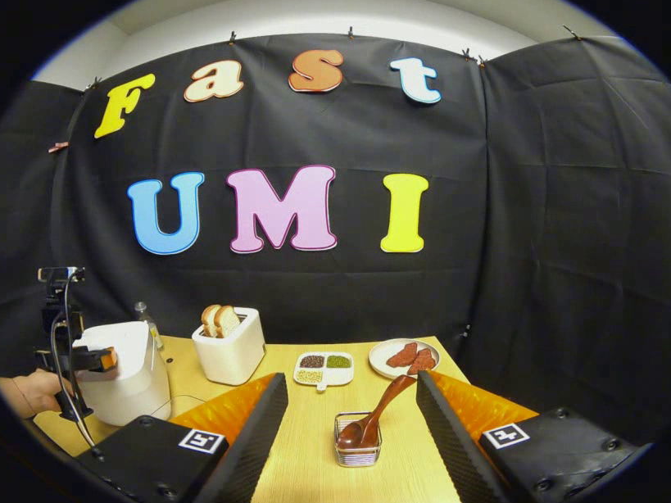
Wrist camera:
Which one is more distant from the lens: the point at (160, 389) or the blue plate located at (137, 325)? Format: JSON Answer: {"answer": null}
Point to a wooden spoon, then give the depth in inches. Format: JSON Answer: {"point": [367, 424], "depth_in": 13.5}
